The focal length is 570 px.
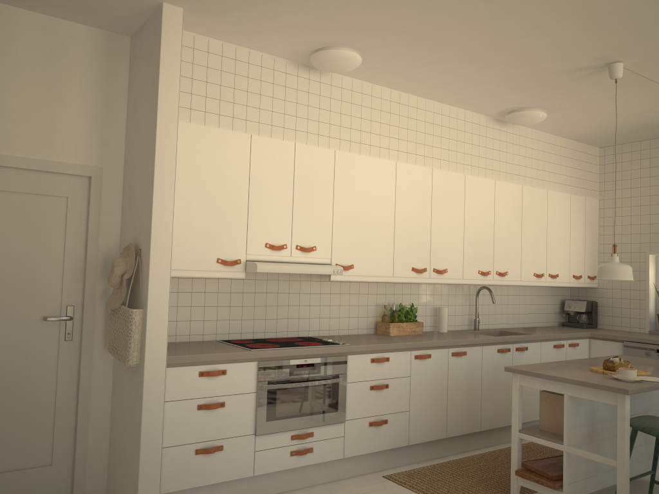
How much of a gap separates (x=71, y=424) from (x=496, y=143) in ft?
13.5

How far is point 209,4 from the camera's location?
3184mm

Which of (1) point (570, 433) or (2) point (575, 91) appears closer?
(1) point (570, 433)

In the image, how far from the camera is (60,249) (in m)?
3.44

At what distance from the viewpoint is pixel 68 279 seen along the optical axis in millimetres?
3456

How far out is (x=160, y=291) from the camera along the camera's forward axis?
3132mm

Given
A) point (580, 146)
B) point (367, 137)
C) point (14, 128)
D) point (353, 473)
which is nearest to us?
point (14, 128)

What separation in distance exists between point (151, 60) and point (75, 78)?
56 cm

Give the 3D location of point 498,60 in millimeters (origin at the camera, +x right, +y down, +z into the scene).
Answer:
(1140, -1234, 3853)

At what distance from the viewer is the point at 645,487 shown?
3991mm

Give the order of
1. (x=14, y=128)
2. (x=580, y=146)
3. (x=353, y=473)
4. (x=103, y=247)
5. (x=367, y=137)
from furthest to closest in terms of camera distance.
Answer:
1. (x=580, y=146)
2. (x=367, y=137)
3. (x=353, y=473)
4. (x=103, y=247)
5. (x=14, y=128)

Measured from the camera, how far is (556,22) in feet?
10.7

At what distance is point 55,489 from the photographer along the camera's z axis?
133 inches

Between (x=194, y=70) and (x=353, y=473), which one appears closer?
(x=194, y=70)

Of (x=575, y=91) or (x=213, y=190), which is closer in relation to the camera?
(x=213, y=190)

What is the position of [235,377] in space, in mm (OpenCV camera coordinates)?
(-564, 814, 3436)

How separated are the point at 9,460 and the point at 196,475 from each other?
3.51 feet

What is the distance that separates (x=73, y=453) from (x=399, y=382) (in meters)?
2.20

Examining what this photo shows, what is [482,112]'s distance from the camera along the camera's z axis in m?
5.09

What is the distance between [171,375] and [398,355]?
1711mm

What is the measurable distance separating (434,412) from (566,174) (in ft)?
9.83

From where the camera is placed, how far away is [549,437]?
344 cm

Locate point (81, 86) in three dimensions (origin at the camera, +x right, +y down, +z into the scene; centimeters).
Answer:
(-152, -96, 350)
